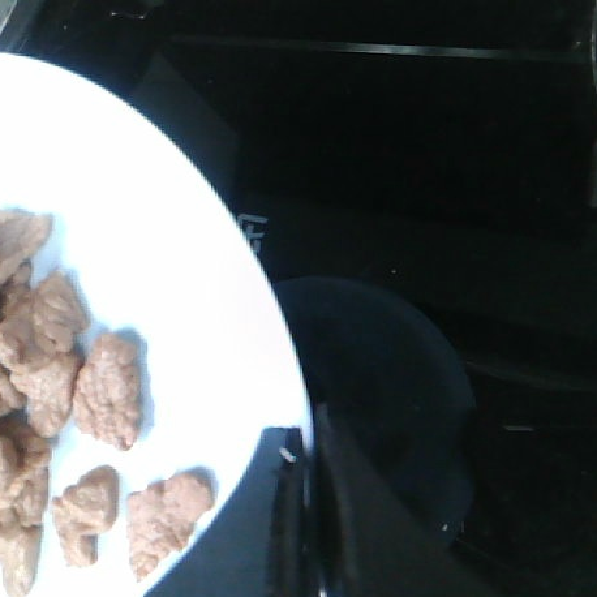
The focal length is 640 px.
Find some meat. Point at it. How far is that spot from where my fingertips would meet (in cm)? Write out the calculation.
Where the fingertips would meet: pixel (312, 473), depth ~ 11.7 cm
Meat: pixel (86, 507), depth ~ 13.9 cm
Forward = object depth - fingertip depth = 13.9 - 11.7 = 2.2 cm
Right of the fingertips ~ -4.8 cm
Down from the fingertips ~ 1.3 cm
Total distance = sqrt(forward**2 + right**2 + down**2) = sqrt(2.2**2 + (-4.8)**2 + 1.3**2) = 5.4 cm
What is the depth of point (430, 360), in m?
0.217
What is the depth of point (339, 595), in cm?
7.2
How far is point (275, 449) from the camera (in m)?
0.102
